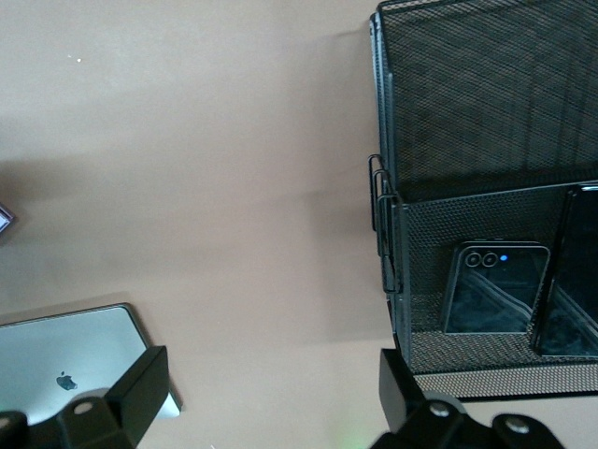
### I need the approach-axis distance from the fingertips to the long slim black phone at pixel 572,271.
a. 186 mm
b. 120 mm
b.

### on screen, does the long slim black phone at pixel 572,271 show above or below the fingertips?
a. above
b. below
a.

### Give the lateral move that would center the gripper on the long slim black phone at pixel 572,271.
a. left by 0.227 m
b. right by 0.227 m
b.

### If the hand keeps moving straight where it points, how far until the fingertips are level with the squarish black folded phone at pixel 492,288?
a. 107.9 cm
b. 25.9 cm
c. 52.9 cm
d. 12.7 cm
d.

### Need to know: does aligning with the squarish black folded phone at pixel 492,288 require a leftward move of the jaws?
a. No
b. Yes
a.

